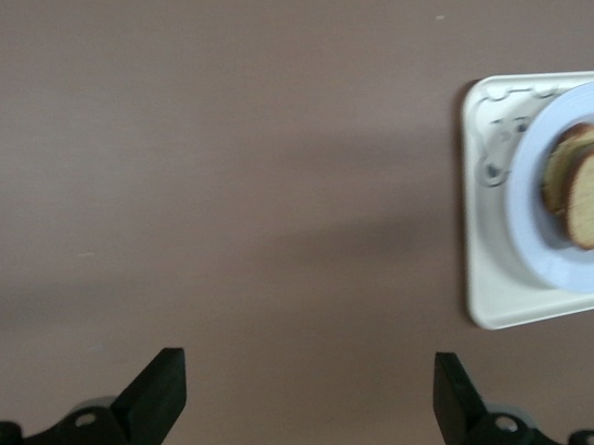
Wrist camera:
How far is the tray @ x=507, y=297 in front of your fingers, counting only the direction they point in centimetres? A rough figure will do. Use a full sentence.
The axial distance from the jaws to the tray @ x=507, y=297 is 30 cm.
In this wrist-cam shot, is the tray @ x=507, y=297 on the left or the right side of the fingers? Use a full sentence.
Relative to my fingers, the tray @ x=507, y=297 is on my right.
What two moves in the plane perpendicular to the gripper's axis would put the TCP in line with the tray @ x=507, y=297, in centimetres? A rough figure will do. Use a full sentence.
The sideways and vertical offset from the gripper's axis to the tray @ x=507, y=297 is 20 cm right and 6 cm down.
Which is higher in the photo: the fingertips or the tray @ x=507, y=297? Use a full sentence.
The tray @ x=507, y=297 is higher in the photo.
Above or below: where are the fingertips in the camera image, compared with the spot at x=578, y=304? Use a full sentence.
In the camera image, the fingertips are below the spot at x=578, y=304.
